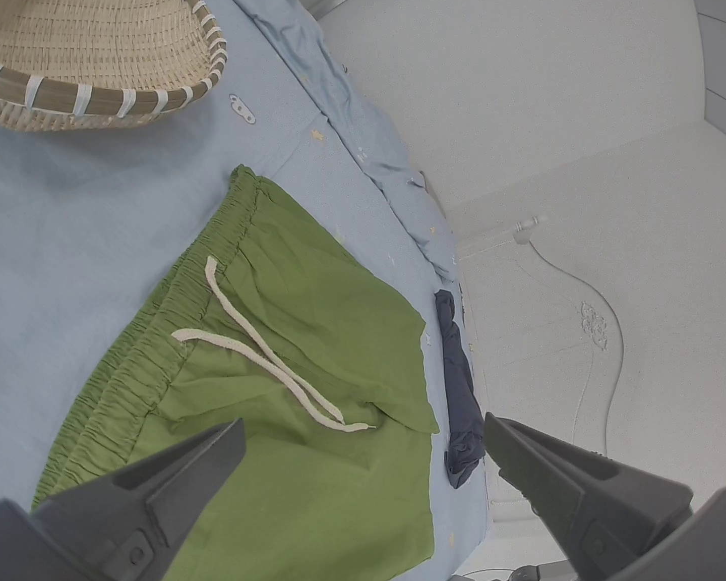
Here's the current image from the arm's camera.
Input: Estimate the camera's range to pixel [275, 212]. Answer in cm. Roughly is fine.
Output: It's 25cm away.
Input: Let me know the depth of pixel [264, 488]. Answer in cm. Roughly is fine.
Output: That's 15cm.
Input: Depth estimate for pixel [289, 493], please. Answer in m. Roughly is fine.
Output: Around 0.16m.
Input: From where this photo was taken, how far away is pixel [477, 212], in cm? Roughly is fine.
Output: Looks like 169cm.
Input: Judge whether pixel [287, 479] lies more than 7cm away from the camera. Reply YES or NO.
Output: YES.
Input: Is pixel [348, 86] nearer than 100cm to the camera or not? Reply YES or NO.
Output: YES.
